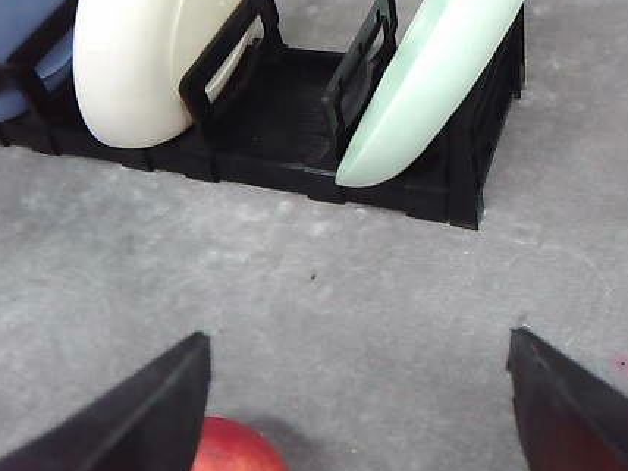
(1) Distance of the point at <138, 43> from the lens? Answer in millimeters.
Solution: 324 millimeters
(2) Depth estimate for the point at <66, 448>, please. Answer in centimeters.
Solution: 8.7 centimeters
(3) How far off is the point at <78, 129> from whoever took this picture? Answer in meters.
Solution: 0.450 meters
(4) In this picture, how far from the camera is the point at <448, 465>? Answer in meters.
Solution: 0.285 meters
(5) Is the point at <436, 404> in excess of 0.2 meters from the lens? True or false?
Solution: true
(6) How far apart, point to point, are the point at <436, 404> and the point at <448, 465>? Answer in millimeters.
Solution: 27 millimeters
